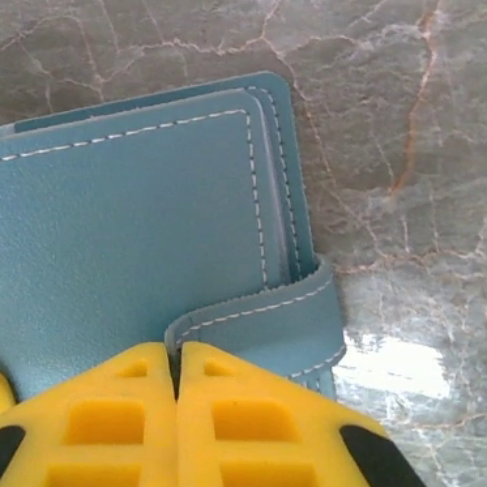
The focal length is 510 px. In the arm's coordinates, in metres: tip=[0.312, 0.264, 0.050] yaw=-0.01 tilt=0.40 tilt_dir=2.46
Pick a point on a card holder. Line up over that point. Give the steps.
Card holder: at (77, 235)
Spot straight below the gripper: (225, 292)
Offset right in the picture ≈ -0.019 m
Offset up in the picture ≈ 0.024 m
Picture right, in the arm's axes = (cos(yaw), sin(yaw)) = (cos(-0.01), sin(-0.01)) = (1.000, -0.010)
Picture up, in the arm's axes = (-sin(yaw), cos(yaw)) = (0.010, 1.000)
Move = offset right * picture right + offset up * picture up = -0.019 * (1.000, -0.010) + 0.024 * (0.010, 1.000) = (-0.019, 0.024) m
Goal = tip + move = (0.312, 0.264) + (-0.019, 0.024) = (0.293, 0.288) m
Distance to move = sqrt((-0.019)^2 + 0.024^2) = 0.031 m
Already lined up (within 0.02 m)? 0.031 >= 0.02, so no
